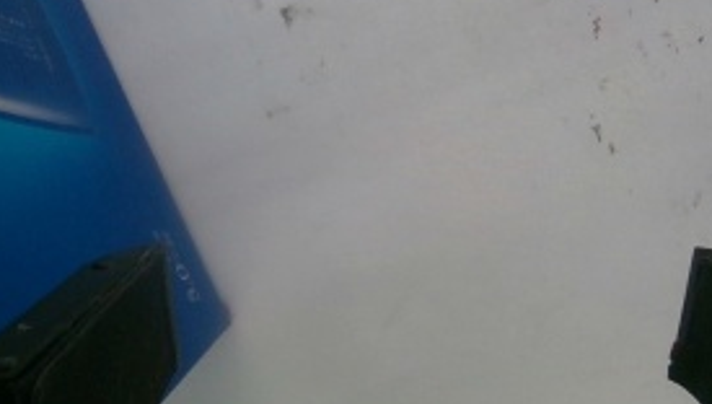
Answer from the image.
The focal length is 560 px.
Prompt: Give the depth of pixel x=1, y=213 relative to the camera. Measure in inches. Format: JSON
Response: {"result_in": 5.5}

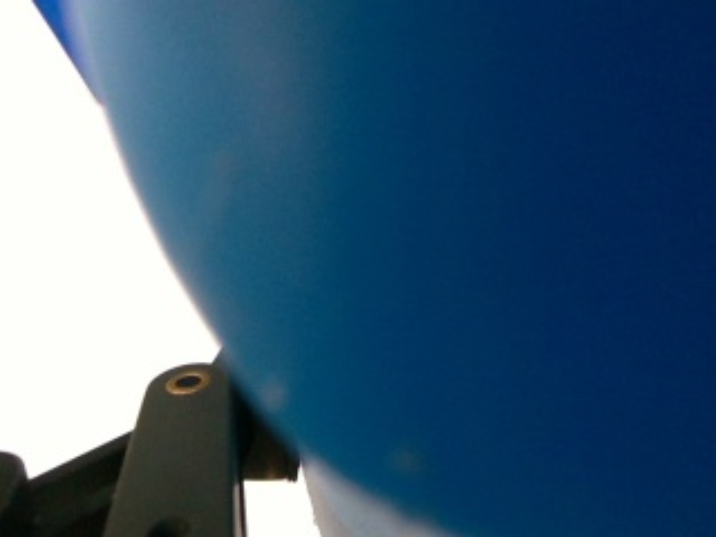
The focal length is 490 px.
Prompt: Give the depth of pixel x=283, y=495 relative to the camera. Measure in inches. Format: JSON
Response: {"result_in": 8.0}

